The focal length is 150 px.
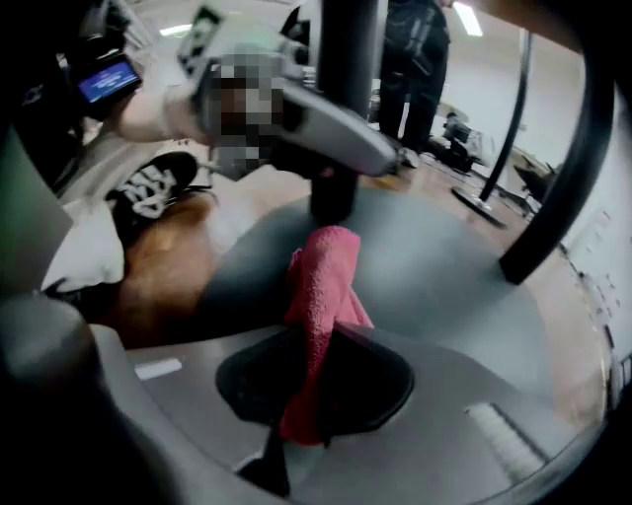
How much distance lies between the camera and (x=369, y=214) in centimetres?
24.7

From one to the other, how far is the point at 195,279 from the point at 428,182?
0.744 meters

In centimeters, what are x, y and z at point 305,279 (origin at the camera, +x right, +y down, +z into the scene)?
(-0.9, 2.1, 9.9)

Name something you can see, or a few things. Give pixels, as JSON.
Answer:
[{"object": "upright leg", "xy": [341, 100]}]

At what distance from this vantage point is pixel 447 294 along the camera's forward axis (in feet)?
0.477

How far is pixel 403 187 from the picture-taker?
390 mm

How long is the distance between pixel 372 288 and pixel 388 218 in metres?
0.152

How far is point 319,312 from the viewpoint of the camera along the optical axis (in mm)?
89

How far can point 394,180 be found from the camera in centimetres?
42.5

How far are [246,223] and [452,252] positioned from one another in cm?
33.8

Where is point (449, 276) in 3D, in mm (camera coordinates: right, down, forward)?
(180, 38, 165)

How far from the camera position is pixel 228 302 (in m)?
0.124

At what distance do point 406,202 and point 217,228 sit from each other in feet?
1.231

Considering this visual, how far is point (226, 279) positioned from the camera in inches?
5.51

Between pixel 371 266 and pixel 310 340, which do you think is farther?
pixel 371 266

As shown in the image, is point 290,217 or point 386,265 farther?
point 290,217

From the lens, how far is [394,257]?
0.180 meters

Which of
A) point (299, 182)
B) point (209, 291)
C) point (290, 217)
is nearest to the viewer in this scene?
point (209, 291)
